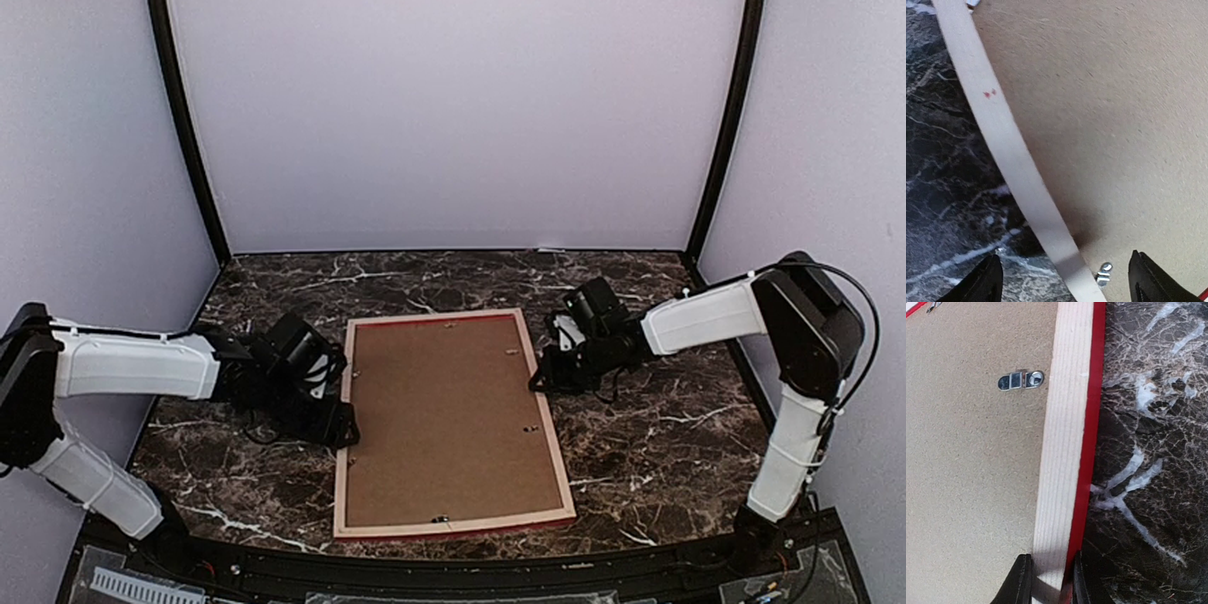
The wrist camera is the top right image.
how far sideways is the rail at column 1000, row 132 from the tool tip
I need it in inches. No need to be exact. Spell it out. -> one inch left
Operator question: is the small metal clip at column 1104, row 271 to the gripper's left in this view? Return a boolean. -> false
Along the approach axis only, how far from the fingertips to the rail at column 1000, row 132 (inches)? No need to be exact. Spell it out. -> one inch
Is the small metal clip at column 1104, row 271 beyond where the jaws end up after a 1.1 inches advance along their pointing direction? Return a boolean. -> false
